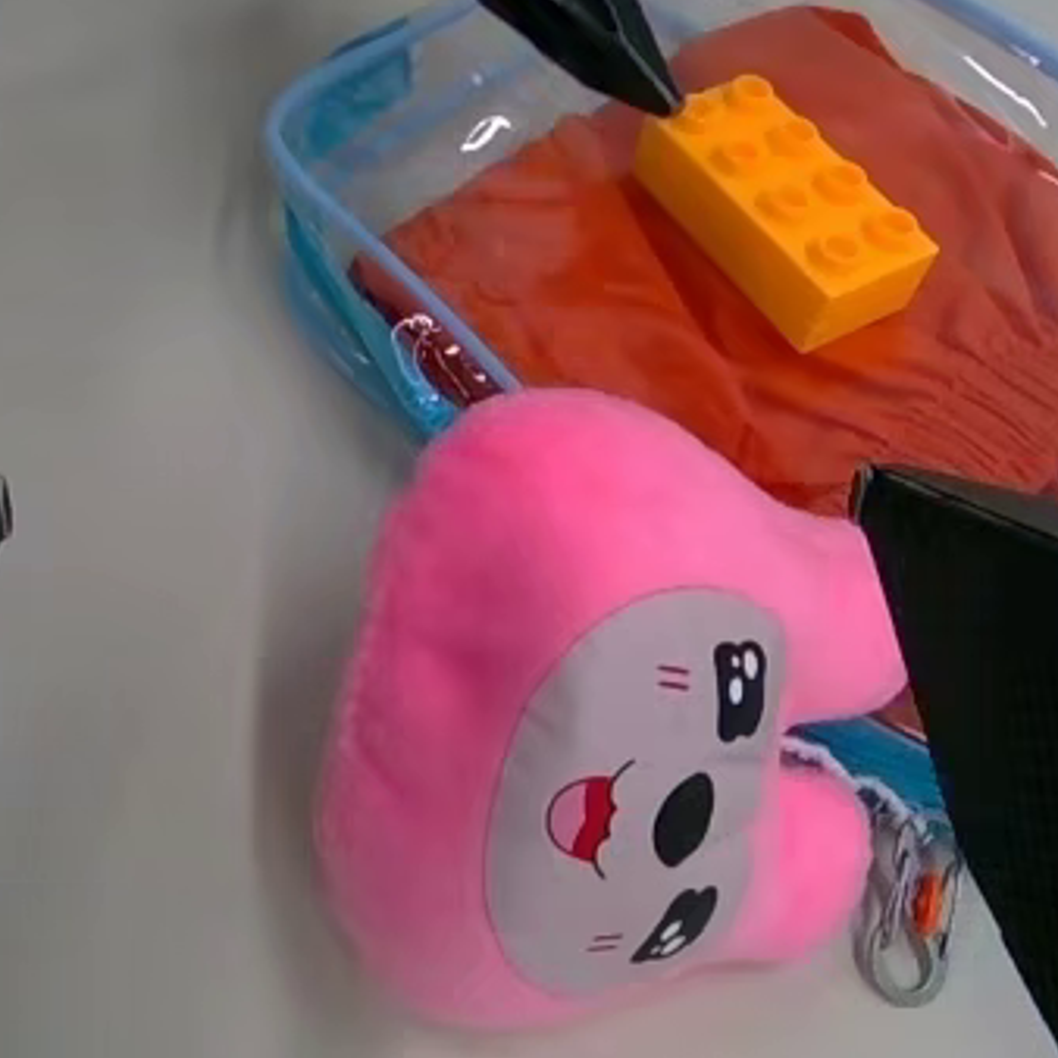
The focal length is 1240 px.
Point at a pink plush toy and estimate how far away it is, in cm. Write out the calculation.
Pixel: (568, 821)
Edges: (551, 1018), (681, 431)
Size in the image = √((681 - 551)² + (1018 - 431)²) = 601 px
Real size ≈ 9.0 cm
Depth = focal length × real size / size in the image = 1240 × 9.0 / 601 = 18.6 cm
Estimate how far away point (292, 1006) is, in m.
0.19
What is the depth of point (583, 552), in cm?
17.1
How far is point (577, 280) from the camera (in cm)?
27.5
